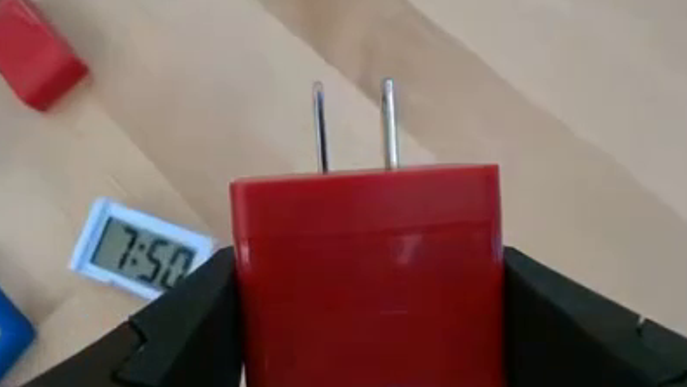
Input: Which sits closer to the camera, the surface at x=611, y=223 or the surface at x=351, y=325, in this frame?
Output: the surface at x=351, y=325
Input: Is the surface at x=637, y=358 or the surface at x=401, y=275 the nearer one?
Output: the surface at x=637, y=358
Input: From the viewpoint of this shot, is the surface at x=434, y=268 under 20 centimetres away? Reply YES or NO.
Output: YES
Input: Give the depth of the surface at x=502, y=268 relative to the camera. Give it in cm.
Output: roughly 9.6 centimetres
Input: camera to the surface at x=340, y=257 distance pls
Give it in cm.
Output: roughly 9.1 centimetres
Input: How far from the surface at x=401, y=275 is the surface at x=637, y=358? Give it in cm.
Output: roughly 3.6 centimetres
